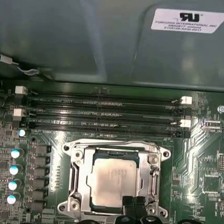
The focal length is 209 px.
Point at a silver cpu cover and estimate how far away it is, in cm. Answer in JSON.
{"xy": [79, 178], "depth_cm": 18.9}
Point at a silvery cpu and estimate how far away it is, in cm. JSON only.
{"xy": [113, 178], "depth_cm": 18.7}
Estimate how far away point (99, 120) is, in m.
0.196
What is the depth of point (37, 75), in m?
0.189
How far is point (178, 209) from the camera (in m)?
0.195
